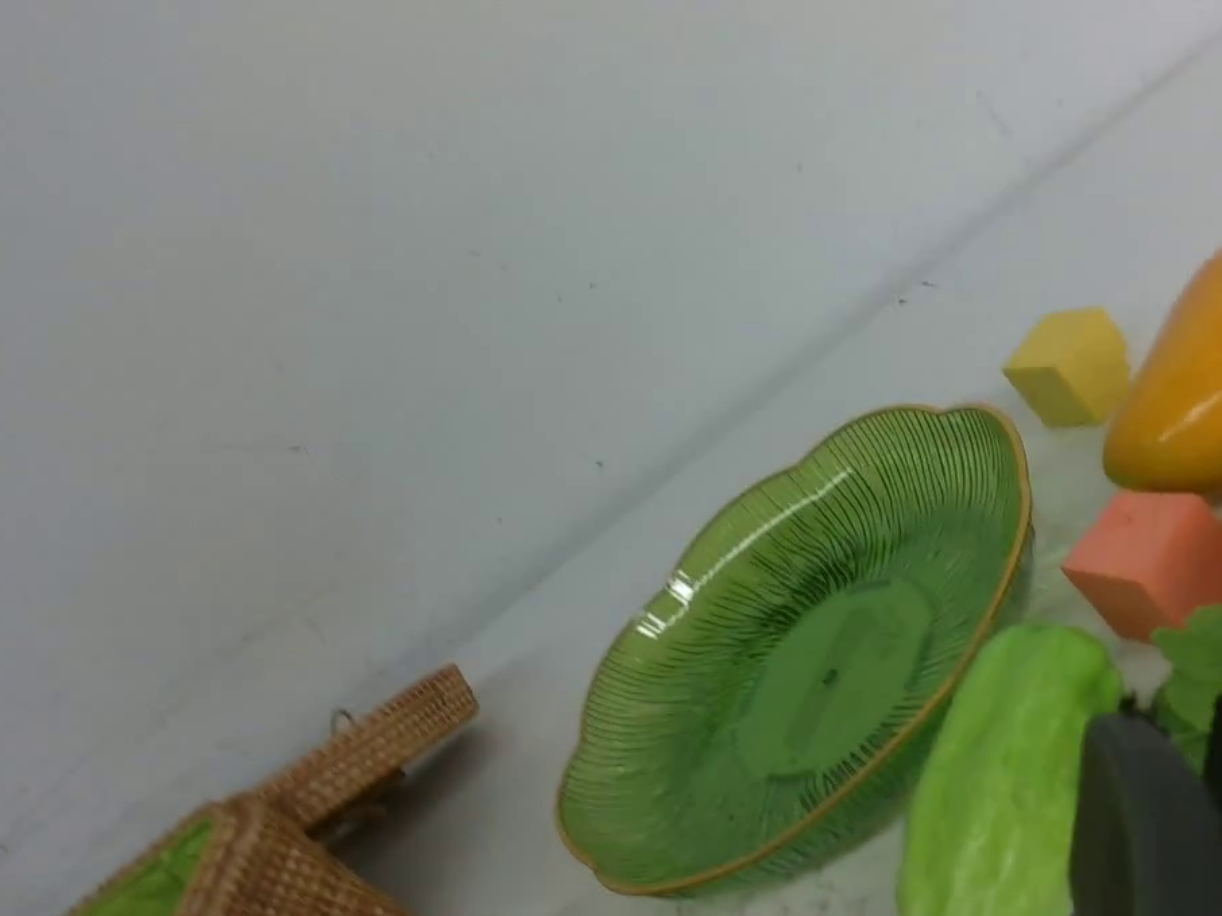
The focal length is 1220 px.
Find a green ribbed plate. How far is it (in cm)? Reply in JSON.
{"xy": [778, 672], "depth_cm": 55.6}
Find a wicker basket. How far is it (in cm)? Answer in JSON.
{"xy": [281, 912], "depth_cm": 53.0}
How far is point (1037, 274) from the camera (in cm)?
65.6
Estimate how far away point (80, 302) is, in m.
0.80
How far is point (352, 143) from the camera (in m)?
0.74
